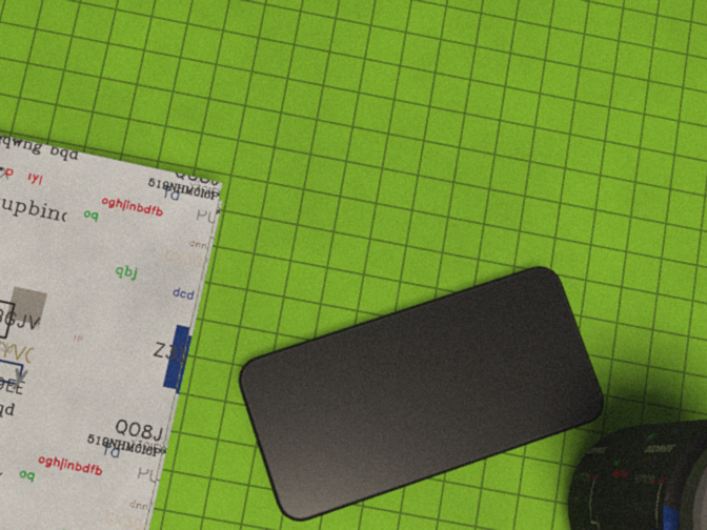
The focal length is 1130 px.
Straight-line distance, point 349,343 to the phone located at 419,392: 0.038 meters.
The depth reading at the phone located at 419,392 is 0.499 meters.
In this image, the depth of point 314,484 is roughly 0.487 meters.
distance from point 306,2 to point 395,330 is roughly 0.162 meters
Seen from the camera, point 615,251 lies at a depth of 0.529 meters.
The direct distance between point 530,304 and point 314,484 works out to 0.126 meters.
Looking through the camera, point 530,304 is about 0.511 meters away.
